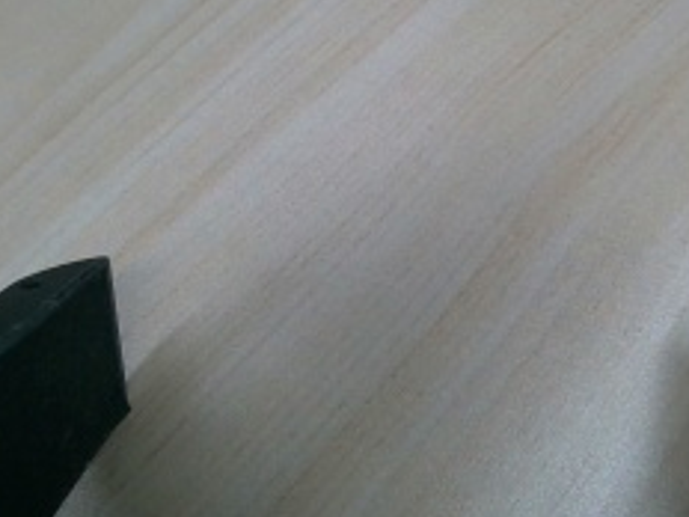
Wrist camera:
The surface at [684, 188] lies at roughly 11.2 centimeters from the camera.
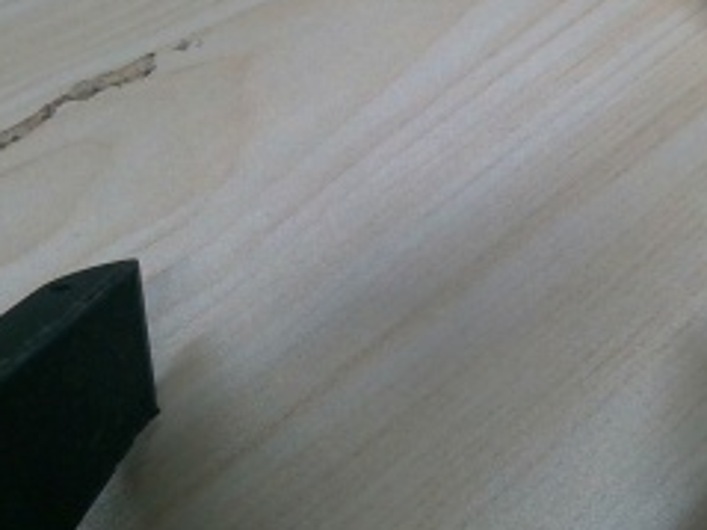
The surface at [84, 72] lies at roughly 13.0 centimeters from the camera.
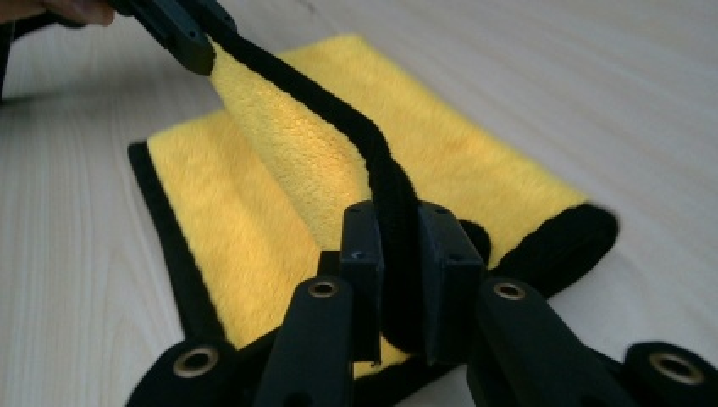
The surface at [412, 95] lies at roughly 20.8 centimeters from the camera.
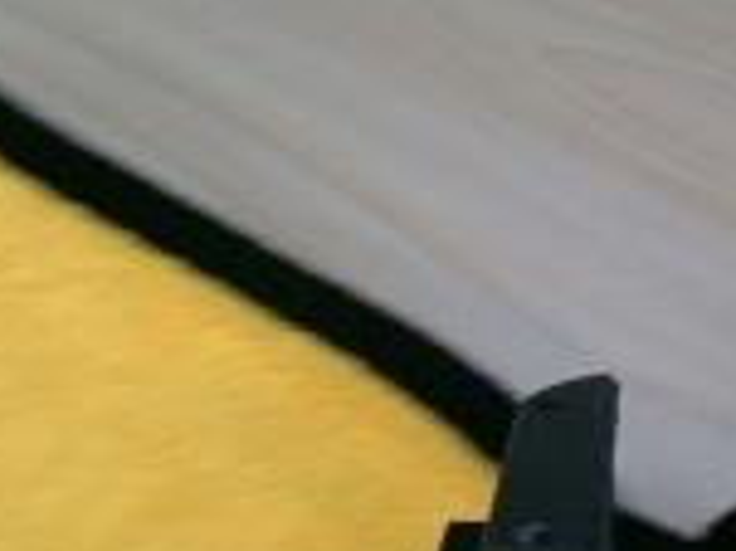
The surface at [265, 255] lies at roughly 18.9 centimeters from the camera.
